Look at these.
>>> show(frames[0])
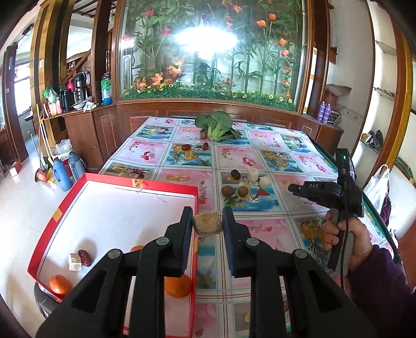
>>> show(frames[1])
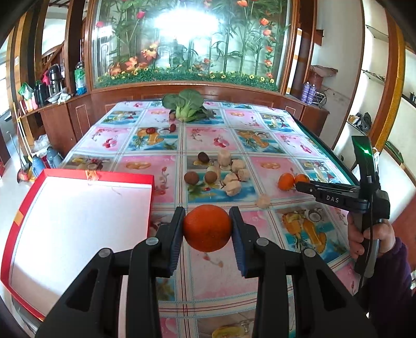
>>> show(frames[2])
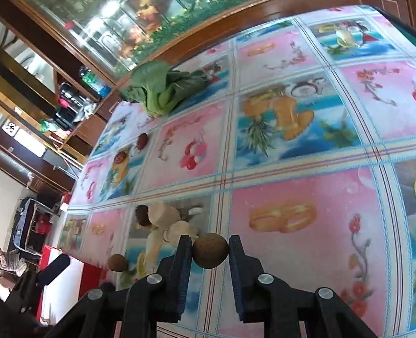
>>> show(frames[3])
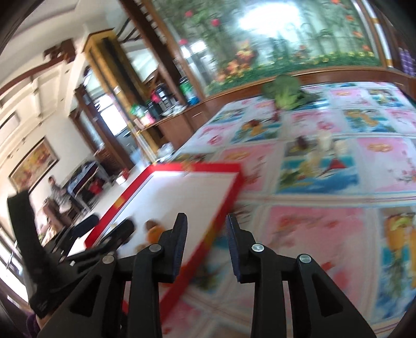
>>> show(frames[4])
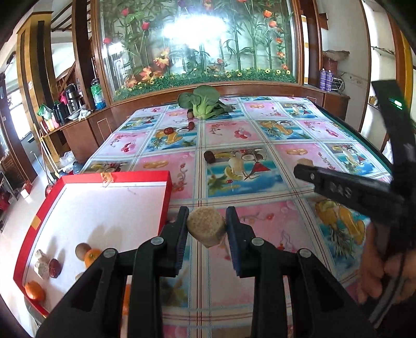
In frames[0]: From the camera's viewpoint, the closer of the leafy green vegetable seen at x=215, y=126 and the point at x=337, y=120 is the leafy green vegetable seen at x=215, y=126.
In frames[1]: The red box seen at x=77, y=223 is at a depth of 17.2 centimetres.
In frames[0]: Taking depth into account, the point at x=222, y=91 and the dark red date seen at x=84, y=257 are 145.1 centimetres apart.
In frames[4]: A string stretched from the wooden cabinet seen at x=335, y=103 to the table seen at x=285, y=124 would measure 133.1 centimetres.
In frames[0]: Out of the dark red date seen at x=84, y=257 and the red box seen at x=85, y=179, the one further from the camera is the red box.
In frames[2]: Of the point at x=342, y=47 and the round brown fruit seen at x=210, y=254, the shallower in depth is the round brown fruit seen at x=210, y=254.
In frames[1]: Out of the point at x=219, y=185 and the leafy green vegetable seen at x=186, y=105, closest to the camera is the point at x=219, y=185.
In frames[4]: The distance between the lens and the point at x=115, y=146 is 38.5 centimetres.
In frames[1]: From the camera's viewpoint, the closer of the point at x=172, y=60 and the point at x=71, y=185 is the point at x=71, y=185.
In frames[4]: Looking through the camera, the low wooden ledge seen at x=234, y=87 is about 116.8 centimetres away.
